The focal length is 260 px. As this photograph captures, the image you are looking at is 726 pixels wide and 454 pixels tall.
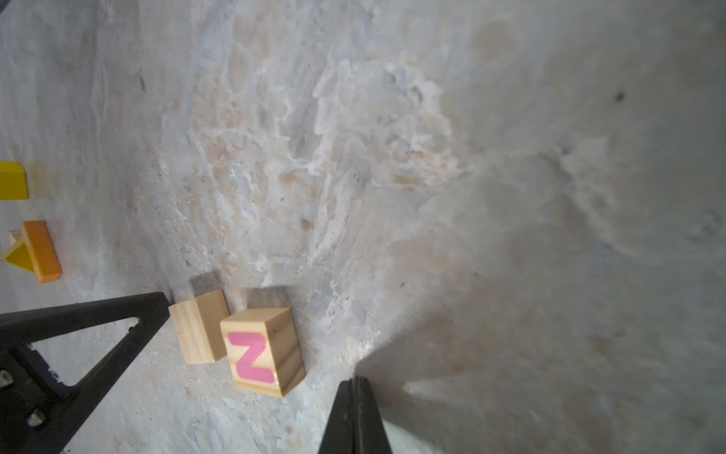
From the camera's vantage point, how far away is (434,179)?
2.91 inches

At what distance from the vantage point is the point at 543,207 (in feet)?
0.206

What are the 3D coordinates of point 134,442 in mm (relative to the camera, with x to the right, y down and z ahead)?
(-223, 196, 232)

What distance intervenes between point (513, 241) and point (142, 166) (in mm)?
190

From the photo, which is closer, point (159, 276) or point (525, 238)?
point (525, 238)

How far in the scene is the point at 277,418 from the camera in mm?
120

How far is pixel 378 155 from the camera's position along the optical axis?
8.1cm

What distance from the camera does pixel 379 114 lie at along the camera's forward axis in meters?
0.079

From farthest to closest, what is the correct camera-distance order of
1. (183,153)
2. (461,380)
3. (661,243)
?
(183,153) > (461,380) > (661,243)

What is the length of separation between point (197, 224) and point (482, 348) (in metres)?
0.137

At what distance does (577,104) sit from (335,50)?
0.065 m

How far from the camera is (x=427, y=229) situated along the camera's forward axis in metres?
0.076

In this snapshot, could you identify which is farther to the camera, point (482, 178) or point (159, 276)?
point (159, 276)

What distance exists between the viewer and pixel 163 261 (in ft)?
0.505

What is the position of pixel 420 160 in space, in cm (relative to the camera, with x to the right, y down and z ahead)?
(1.6, -1.7, 7.5)

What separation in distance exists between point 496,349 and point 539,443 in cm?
2.5

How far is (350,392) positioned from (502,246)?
0.197 feet

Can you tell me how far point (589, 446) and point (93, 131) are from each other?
11.33 inches

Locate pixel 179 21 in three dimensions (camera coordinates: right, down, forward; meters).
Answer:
(-0.081, -0.084, 0.118)

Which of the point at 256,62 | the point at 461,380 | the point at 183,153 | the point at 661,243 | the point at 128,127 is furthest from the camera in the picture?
the point at 128,127

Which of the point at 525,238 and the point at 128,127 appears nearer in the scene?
the point at 525,238

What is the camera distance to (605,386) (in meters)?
0.060

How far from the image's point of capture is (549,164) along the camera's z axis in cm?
6.2
